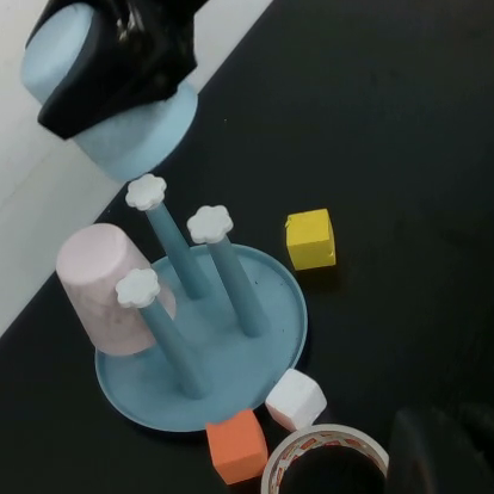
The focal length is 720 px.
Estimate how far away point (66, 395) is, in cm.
65.0
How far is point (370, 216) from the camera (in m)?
0.668
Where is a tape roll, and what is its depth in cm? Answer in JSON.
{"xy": [325, 434], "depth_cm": 51.9}
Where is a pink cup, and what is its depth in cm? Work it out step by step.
Location: (99, 254)
Edges: (83, 229), (143, 349)
Apparent size = sqrt((143 - 83)^2 + (349 - 229)^2) = 134 px
Physical size ≈ 10.5 cm
Depth = focal length * physical size / apparent size = 720 * 10.5 / 134 = 56.4 cm
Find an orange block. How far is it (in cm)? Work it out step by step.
Location: (236, 439)
Edges: (228, 420), (248, 479)
Apparent size = sqrt((248 - 228)^2 + (479 - 420)^2) = 62 px
Physical size ≈ 4.4 cm
Depth = focal length * physical size / apparent size = 720 * 4.4 / 62 = 51.1 cm
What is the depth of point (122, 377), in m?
0.641
